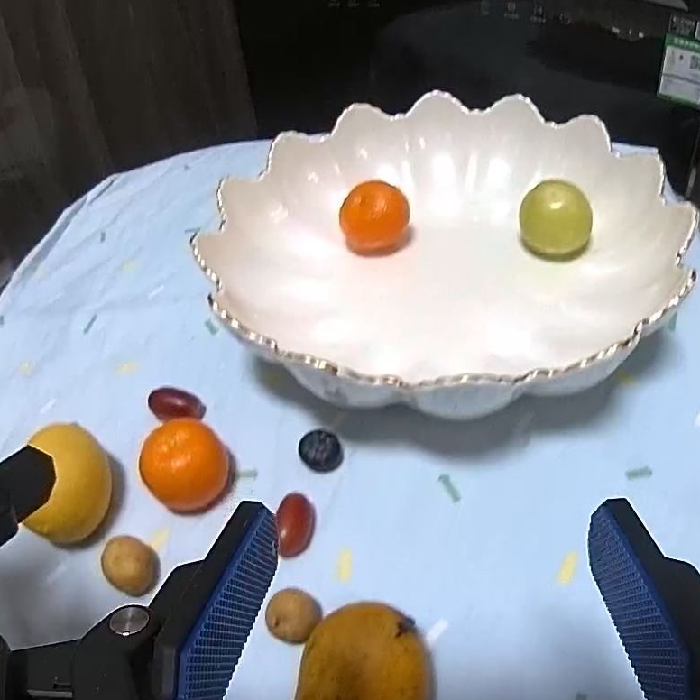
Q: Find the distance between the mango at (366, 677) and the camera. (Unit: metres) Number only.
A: 0.167
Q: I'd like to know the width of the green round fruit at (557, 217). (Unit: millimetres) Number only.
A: 46
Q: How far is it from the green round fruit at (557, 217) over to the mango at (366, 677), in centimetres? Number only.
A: 27.3
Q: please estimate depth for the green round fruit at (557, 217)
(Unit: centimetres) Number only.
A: 32.9
